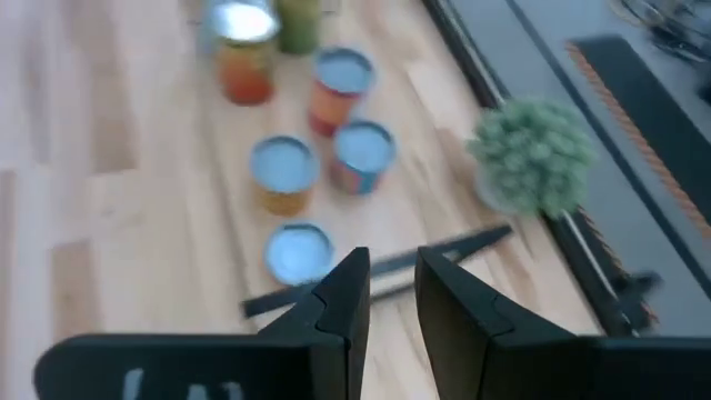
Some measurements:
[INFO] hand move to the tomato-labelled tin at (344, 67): 0.031 meters left, 0.057 meters up and 0.309 meters forward
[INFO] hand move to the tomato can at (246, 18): 0.130 meters left, 0.104 meters up and 0.302 meters forward
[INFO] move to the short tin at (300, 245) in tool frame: 0.073 meters left, 0.108 meters down and 0.215 meters forward
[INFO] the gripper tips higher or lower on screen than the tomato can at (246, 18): lower
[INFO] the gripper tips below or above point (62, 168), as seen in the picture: below
